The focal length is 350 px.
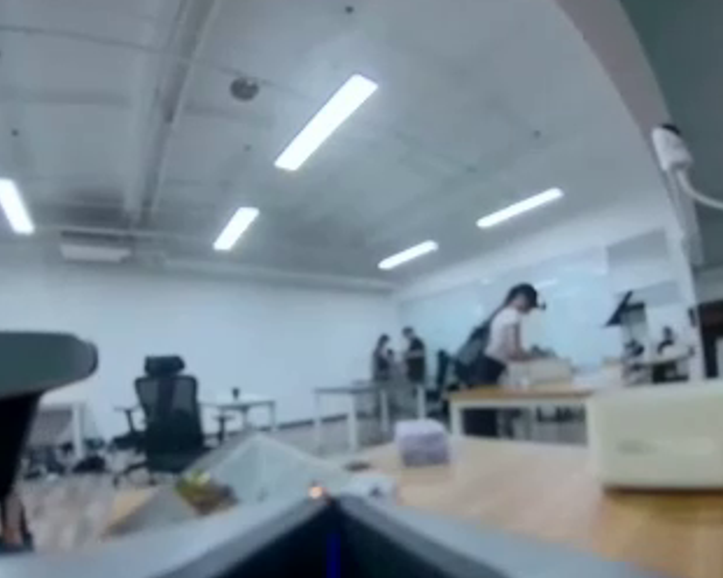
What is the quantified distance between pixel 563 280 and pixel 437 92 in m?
3.276

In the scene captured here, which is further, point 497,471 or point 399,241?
point 399,241

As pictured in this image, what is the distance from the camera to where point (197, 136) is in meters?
3.551

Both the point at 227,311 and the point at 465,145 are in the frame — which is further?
the point at 227,311

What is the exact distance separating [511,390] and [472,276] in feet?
14.364

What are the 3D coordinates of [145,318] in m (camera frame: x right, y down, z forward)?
(-3.246, 0.391, 4.687)

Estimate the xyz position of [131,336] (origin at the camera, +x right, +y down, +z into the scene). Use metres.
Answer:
(-3.373, 0.652, 4.479)

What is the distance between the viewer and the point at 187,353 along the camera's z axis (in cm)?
490.0

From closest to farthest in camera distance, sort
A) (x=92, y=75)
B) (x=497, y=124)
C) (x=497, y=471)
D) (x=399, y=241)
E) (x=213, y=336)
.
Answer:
1. (x=497, y=471)
2. (x=92, y=75)
3. (x=497, y=124)
4. (x=213, y=336)
5. (x=399, y=241)

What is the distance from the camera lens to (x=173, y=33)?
202.5cm

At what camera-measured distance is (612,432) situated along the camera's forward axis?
0.376 m

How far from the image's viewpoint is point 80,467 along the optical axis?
2827 mm

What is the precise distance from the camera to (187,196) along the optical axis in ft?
15.451

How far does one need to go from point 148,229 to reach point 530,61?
518.0 centimetres

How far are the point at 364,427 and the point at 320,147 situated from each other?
4135mm

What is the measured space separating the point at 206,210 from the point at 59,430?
3.863m

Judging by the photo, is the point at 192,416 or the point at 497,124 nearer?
the point at 192,416

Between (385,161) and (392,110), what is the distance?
964 millimetres

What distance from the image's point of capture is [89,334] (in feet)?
13.564

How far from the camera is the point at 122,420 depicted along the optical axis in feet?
13.296

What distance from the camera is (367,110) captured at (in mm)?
3639

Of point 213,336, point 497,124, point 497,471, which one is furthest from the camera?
point 213,336

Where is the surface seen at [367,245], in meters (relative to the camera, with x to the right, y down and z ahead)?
(0.125, -0.897, 7.229)
